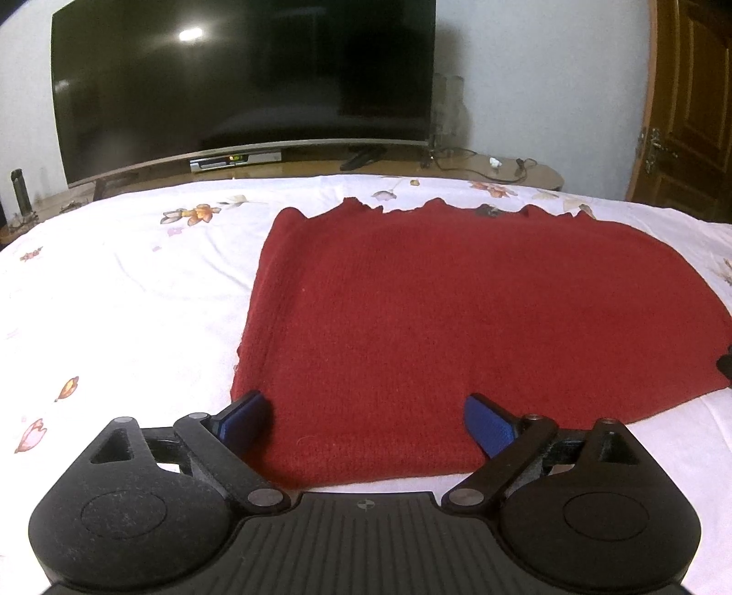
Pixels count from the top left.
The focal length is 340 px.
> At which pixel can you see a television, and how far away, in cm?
(242, 77), 69.3cm
